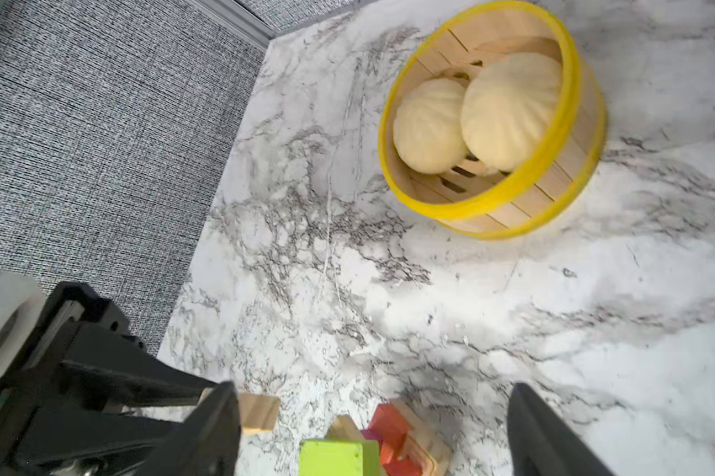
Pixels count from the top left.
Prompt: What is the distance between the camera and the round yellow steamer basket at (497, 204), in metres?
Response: Roughly 0.239 m

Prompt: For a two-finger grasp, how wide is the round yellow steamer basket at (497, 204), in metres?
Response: Roughly 0.174 m

